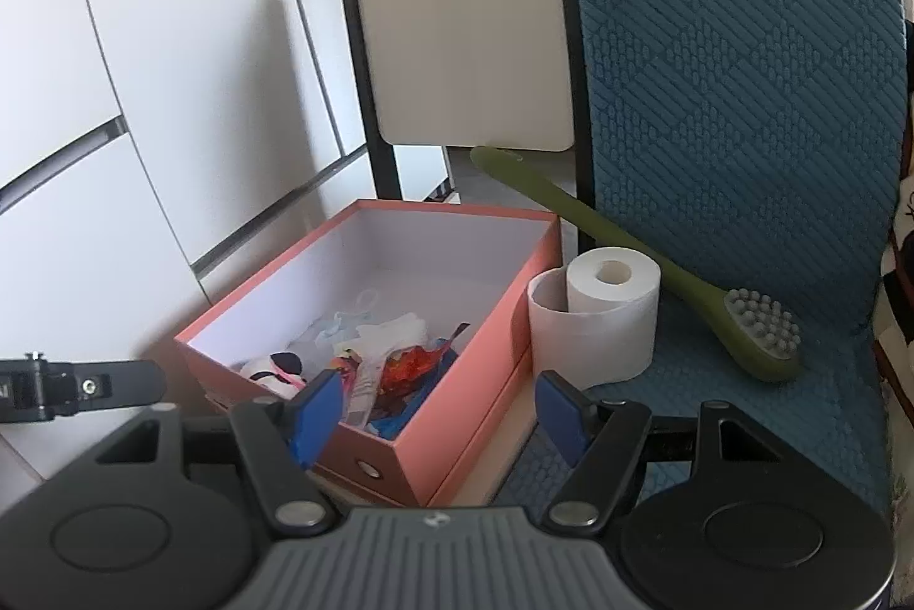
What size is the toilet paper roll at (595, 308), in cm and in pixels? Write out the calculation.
True size ~ 13.3 cm
Endpoints: (592, 252), (599, 384)
Size in the image = sqrt((599 - 592)**2 + (384 - 252)**2) = 132 px
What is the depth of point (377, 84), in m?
0.61
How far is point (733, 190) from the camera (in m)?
0.41
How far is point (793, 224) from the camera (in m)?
0.38
